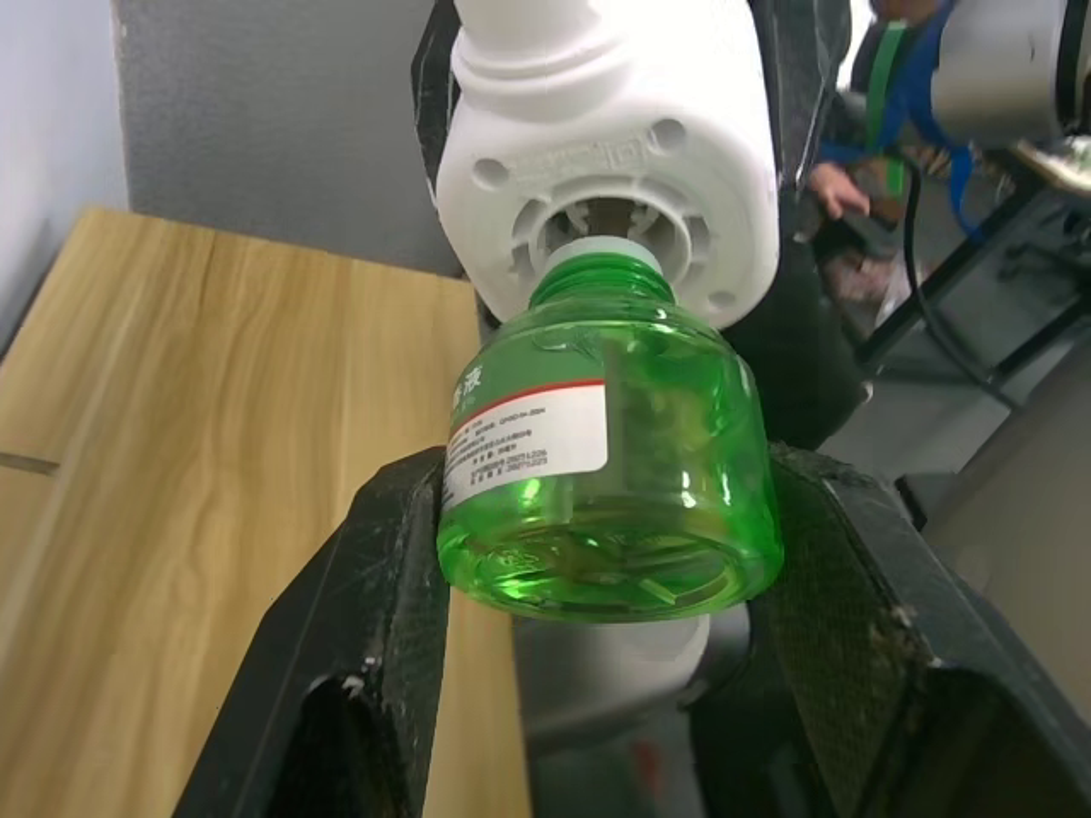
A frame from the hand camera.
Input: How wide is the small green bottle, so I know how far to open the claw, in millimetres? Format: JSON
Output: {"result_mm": 39}
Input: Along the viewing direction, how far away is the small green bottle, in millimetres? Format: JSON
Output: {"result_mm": 71}
